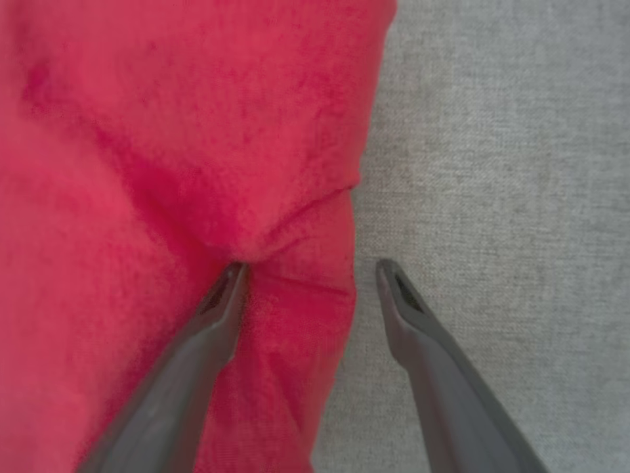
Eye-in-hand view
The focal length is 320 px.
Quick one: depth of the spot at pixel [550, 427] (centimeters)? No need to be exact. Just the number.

10

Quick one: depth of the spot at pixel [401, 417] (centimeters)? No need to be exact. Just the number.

11

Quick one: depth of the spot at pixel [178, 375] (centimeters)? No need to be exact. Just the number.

7

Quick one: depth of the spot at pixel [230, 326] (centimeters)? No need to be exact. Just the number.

9

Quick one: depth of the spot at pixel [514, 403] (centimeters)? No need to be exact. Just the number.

10

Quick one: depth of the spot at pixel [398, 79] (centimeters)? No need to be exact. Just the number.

10

